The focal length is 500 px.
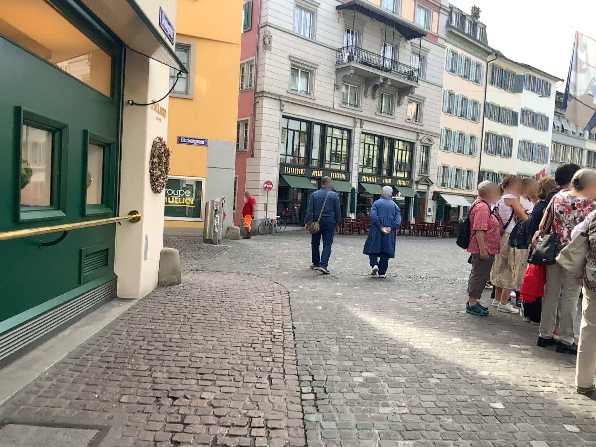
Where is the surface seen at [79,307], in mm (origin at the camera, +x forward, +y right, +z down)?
(4531, -1954, 763)

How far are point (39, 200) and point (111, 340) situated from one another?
4.32 feet

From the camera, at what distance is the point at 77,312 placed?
447 centimetres

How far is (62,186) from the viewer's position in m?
4.20

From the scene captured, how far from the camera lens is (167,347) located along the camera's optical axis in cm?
418

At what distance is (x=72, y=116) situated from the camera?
14.0ft

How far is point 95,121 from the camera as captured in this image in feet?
15.9

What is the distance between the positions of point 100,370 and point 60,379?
288 millimetres

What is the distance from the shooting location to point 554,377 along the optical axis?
148 inches

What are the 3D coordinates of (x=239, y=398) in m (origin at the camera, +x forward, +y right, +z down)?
(3.26, -0.35, 1.15)

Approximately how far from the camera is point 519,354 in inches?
169

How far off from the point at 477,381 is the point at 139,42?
3959mm

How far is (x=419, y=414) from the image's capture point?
121 inches

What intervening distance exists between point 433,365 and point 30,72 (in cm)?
377

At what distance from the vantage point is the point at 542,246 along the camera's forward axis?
448 centimetres

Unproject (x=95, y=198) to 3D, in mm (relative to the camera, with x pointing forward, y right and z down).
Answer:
(4895, -1951, -255)

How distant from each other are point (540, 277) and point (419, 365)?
152cm

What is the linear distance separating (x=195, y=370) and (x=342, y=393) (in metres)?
1.11
